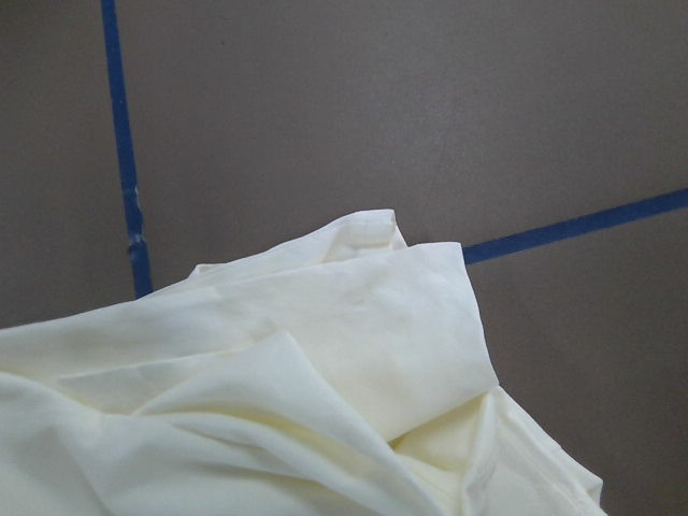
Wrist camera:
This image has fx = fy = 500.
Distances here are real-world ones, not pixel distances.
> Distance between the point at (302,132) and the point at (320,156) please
21 mm
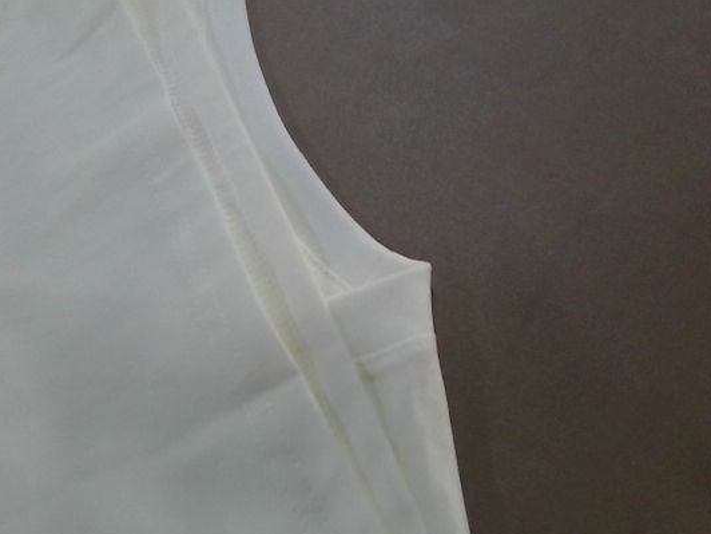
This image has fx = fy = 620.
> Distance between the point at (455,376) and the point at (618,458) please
48 mm
